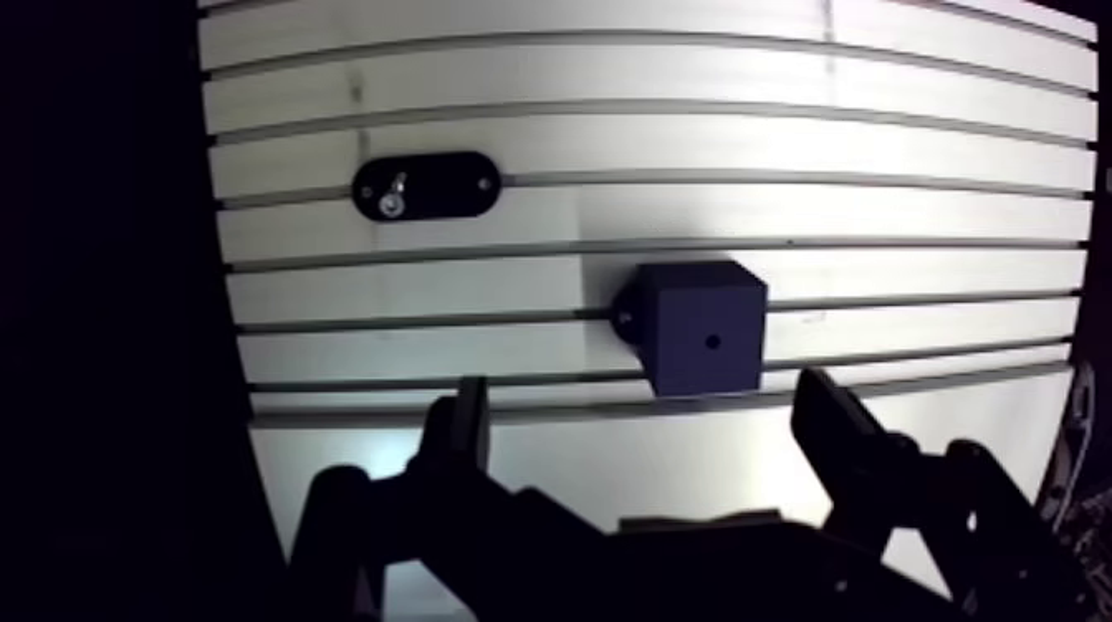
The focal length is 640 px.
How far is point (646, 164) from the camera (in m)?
0.432
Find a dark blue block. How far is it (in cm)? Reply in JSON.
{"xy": [704, 323], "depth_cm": 39.6}
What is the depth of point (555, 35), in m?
0.410
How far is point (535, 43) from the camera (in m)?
0.410
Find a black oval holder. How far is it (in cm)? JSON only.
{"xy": [426, 187], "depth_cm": 42.5}
